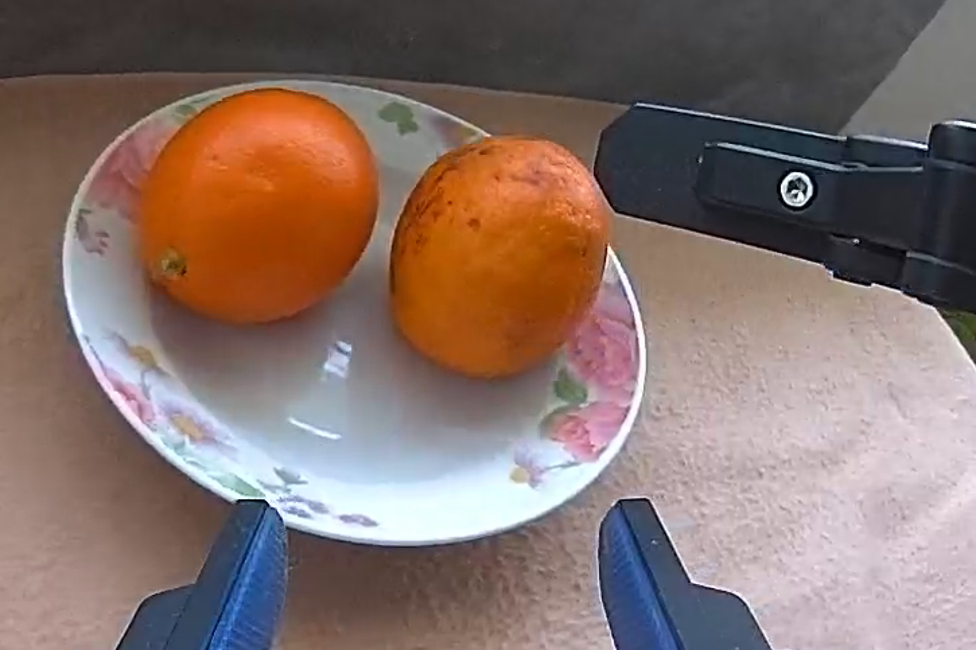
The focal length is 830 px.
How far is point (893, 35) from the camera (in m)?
0.41
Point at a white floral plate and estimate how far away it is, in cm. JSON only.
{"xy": [323, 475], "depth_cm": 20.6}
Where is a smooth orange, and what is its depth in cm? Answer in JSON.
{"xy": [259, 205], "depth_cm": 20.7}
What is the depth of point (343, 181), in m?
0.22
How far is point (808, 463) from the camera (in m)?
0.29
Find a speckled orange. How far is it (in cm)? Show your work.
Location: (498, 259)
Endpoints: (463, 375), (533, 137)
Size in pixels = sqrt((533 - 463)^2 + (375 - 137)^2) = 248 px
Physical size: about 7.0 cm
Distance from the camera = focal length * physical size / size in pixels = 830 * 7.0 / 248 = 23.4 cm
